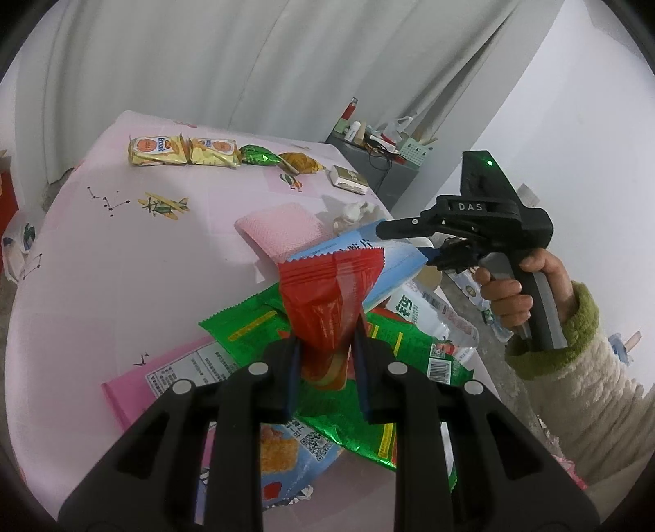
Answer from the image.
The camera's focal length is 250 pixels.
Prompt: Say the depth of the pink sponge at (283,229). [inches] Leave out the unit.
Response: 12.9

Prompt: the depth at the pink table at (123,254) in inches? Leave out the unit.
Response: 7.5

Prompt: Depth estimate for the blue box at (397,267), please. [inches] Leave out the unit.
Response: 9.3

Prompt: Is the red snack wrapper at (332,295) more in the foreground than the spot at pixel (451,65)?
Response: Yes

